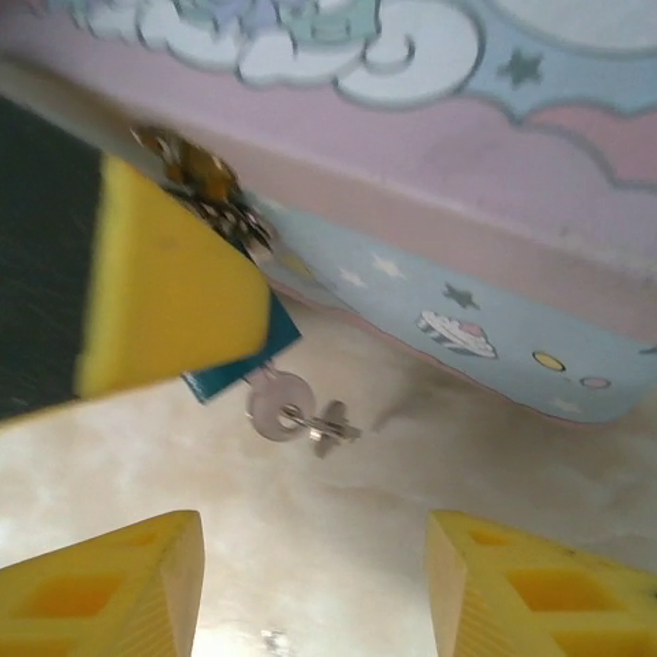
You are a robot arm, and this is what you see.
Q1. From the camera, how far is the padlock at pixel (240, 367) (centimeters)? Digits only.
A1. 10.3

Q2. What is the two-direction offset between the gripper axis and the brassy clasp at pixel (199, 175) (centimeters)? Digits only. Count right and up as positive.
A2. (-2.0, 5.7)

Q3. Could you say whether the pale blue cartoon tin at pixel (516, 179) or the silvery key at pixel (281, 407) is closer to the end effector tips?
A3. silvery key

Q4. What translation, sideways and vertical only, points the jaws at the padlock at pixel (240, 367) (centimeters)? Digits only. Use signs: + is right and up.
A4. (-1.4, 2.2)

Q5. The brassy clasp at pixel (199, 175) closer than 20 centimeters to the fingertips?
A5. Yes

